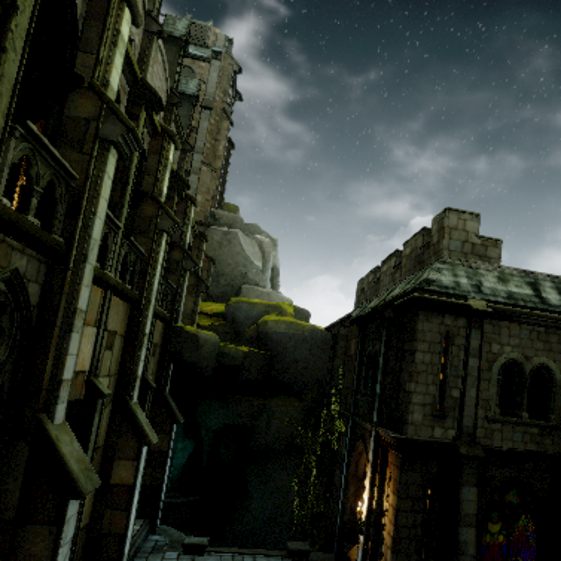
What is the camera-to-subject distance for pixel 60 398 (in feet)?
30.5

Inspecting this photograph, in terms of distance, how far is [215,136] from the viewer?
40.2m

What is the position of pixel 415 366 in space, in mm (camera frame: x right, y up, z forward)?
(4135, -2644, 13832)

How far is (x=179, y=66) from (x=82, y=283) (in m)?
24.7

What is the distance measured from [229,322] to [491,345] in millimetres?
17928

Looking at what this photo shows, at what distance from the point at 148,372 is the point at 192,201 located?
25.5 feet

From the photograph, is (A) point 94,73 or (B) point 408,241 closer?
(A) point 94,73

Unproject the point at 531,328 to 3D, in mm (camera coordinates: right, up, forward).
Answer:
(8070, -1536, 14130)

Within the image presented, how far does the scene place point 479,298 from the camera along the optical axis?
1450 cm

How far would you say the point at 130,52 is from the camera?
12.6 meters

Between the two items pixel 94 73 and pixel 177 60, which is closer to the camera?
pixel 94 73

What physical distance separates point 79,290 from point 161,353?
39.0ft

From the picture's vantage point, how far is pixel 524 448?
13417 mm

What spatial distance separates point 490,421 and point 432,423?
1.79m

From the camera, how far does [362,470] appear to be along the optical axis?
59.3 feet

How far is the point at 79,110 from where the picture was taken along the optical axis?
10072mm

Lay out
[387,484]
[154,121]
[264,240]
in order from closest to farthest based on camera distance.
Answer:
[387,484] → [154,121] → [264,240]

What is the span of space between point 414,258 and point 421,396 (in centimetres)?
719

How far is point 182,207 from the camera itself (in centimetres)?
2226

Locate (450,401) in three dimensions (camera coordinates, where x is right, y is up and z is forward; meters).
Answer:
(5.19, -3.70, 13.69)

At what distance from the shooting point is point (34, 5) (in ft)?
25.4

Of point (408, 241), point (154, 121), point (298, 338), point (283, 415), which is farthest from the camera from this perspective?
point (298, 338)

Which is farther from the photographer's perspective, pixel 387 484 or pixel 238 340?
pixel 238 340
